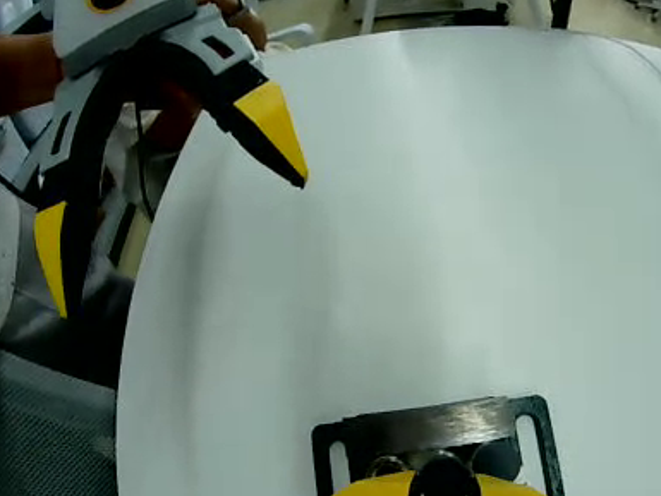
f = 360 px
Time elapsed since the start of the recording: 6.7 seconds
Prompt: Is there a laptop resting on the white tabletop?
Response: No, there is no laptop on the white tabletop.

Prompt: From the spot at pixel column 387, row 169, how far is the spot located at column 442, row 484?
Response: Around 0.247 m, point to point.

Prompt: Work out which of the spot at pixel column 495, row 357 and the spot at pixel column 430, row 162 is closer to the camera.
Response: The spot at pixel column 495, row 357 is in front.

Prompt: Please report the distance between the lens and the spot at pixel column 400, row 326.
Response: Maybe 0.220 m.

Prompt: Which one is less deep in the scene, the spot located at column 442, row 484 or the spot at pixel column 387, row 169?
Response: It looks like the spot located at column 442, row 484 is nearer.

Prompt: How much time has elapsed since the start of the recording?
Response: The elapsed time since the start of the recording is 6.7 seconds.

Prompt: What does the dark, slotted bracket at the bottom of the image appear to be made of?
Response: Metal

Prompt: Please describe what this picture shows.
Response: A grey and black gripper with yellow-tipped fingers is held over the left edge of a curved white table, while a dark slotted bracket with yellow parts is visible at the bottom of the view.

